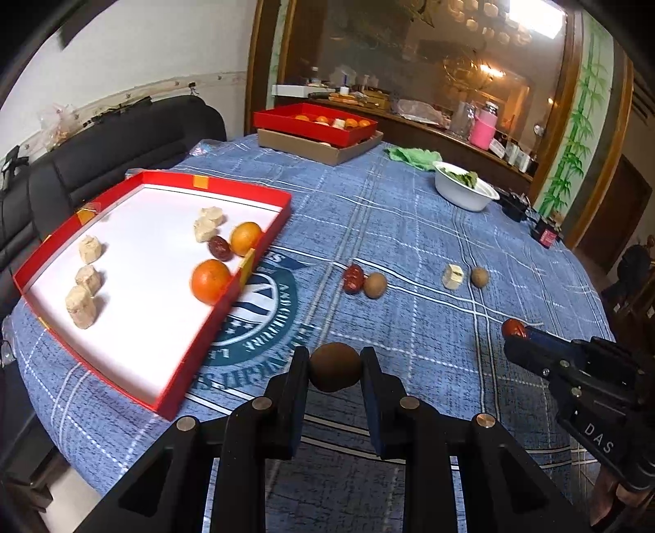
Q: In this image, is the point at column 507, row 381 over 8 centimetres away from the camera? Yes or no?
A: Yes
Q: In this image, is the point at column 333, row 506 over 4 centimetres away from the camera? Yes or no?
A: Yes
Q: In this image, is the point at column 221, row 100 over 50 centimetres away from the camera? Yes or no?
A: Yes
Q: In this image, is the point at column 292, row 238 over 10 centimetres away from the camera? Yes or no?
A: Yes
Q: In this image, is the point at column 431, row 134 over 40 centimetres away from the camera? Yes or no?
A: Yes
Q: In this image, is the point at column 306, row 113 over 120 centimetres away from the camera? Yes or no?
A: No
